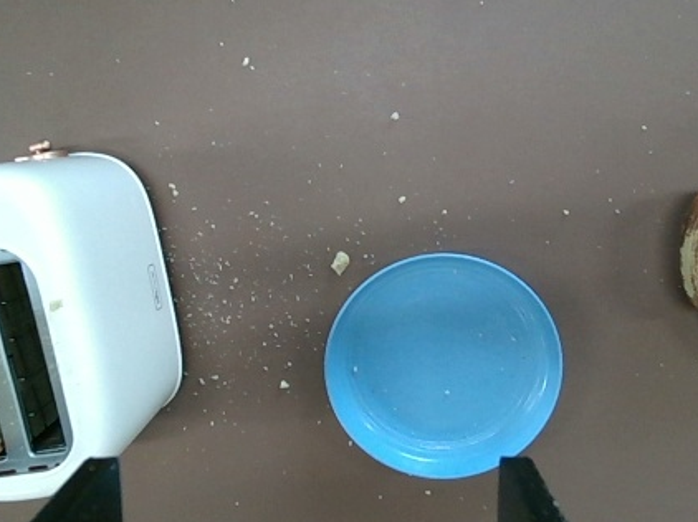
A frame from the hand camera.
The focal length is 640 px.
Which half of a mirrored copy of this photo contains the toaster, right or left?
Answer:
Right
From the middle of the image, which direction, left or right, should a sideways sweep go so that it reaches the border having never met the toaster?
Answer:
Right
